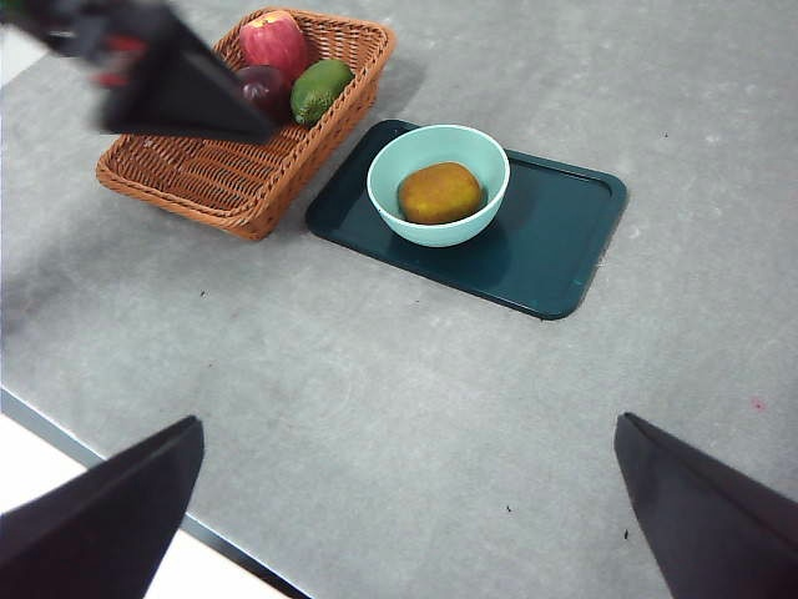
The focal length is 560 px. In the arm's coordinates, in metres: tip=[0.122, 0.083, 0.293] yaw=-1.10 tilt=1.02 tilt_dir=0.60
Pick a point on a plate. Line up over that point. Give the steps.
Plate: pixel (561, 238)
Spot straight below the gripper: below the picture
Gap right in the picture ≈ 0.083 m
Gap up in the picture ≈ 0.283 m
Picture right, in the arm's axes = (cos(yaw), sin(yaw)) = (cos(-1.10), sin(-1.10)) = (0.454, -0.891)
Picture up, in the arm's axes = (-sin(yaw), cos(yaw)) = (0.891, 0.454)
Move = gap right × picture right + gap up × picture up = 0.083 × (0.454, -0.891) + 0.283 × (0.891, 0.454) = (0.290, 0.055) m
Target = tip + move = (0.122, 0.083) + (0.290, 0.055) = (0.412, 0.138) m
Length of the move = √(0.290² + 0.055²) = 0.295 m
Lined up to begin with (within 0.02 m)? 0.295 ≥ 0.02, so no
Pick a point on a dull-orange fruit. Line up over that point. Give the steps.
Dull-orange fruit: pixel (439, 192)
Spot straight below the gripper: below the picture
Gap right in the picture ≈ -0.018 m
Gap up in the picture ≈ 0.303 m
Picture right, in the arm's axes = (cos(yaw), sin(yaw)) = (cos(-1.10), sin(-1.10)) = (0.454, -0.891)
Picture up, in the arm's axes = (-sin(yaw), cos(yaw)) = (0.891, 0.454)
Move = gap right × picture right + gap up × picture up = -0.018 × (0.454, -0.891) + 0.303 × (0.891, 0.454) = (0.262, 0.154) m
Target = tip + move = (0.122, 0.083) + (0.262, 0.154) = (0.384, 0.237) m
Length of the move = √(0.262² + 0.154²) = 0.304 m
Lined up to begin with (within 0.02 m)? 0.304 ≥ 0.02, so no
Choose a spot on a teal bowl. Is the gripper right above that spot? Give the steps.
Teal bowl: pixel (445, 142)
Spot straight below the gripper: below the picture
Gap right in the picture ≈ -0.010 m
Gap up in the picture ≈ 0.365 m
Picture right, in the arm's axes = (cos(yaw), sin(yaw)) = (cos(-1.10), sin(-1.10)) = (0.454, -0.891)
Picture up, in the arm's axes = (-sin(yaw), cos(yaw)) = (0.891, 0.454)
Move = gap right × picture right + gap up × picture up = -0.010 × (0.454, -0.891) + 0.365 × (0.891, 0.454) = (0.321, 0.175) m
Target = tip + move = (0.122, 0.083) + (0.321, 0.175) = (0.443, 0.258) m
Length of the move = √(0.321² + 0.175²) = 0.366 m
Lined up (within 0.02 m)? 0.366 ≥ 0.02, so no
